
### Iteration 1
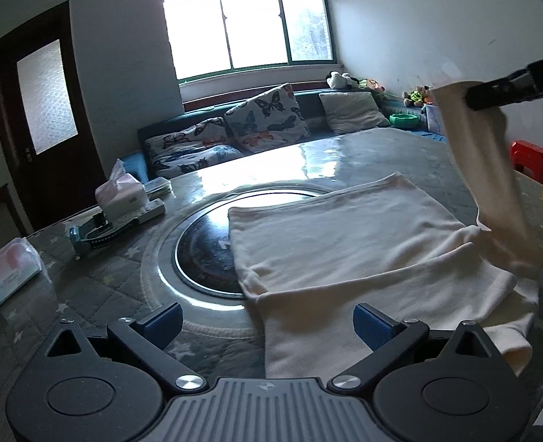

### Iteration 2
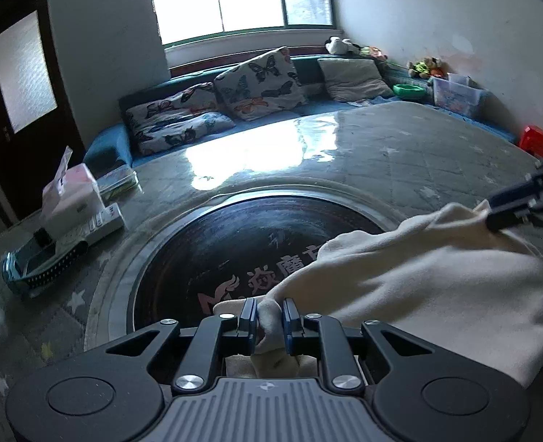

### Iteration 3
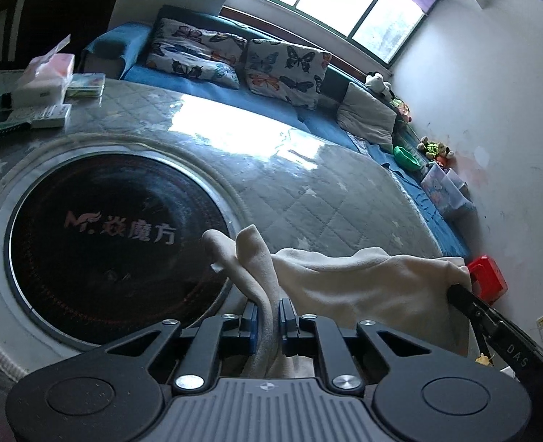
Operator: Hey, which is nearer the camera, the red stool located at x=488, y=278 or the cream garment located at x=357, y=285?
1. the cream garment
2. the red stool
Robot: 1. the cream garment
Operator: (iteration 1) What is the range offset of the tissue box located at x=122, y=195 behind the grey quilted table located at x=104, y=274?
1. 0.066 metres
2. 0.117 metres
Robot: 2. 0.117 metres
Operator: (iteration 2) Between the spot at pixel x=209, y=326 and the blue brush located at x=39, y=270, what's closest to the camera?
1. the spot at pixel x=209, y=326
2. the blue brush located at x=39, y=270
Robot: 1. the spot at pixel x=209, y=326
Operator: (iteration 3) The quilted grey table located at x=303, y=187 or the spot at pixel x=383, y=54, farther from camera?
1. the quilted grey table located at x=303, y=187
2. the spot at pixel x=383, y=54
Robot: 2. the spot at pixel x=383, y=54
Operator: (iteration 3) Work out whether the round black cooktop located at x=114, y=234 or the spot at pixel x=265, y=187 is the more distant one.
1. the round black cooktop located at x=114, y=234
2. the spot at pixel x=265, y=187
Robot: 2. the spot at pixel x=265, y=187
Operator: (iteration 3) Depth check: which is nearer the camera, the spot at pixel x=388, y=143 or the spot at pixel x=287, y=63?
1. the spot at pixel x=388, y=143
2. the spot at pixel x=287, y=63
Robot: 2. the spot at pixel x=287, y=63
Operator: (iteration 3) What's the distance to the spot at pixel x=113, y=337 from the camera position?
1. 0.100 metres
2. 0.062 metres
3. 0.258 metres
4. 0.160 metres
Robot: 4. 0.160 metres
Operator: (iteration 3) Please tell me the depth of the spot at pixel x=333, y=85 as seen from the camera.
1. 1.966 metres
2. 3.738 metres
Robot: 1. 1.966 metres
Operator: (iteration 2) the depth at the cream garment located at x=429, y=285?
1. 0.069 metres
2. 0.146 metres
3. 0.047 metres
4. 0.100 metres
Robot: 2. 0.146 metres
